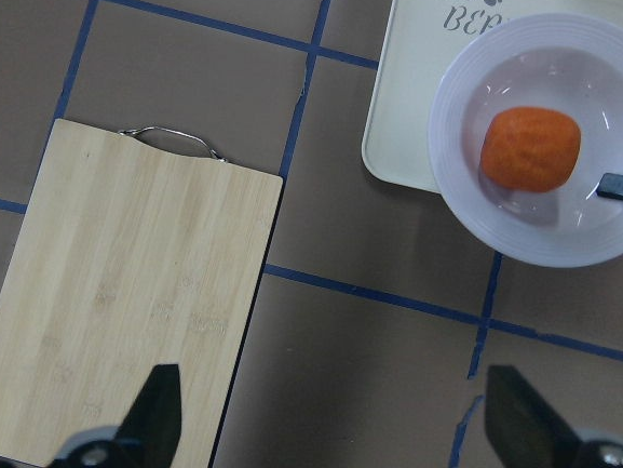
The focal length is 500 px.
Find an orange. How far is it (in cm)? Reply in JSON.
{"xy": [531, 146], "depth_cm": 41.4}
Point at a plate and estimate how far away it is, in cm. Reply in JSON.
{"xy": [555, 62], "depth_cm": 43.9}
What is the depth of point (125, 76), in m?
0.529
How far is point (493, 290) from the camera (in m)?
0.522
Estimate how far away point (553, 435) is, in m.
0.111
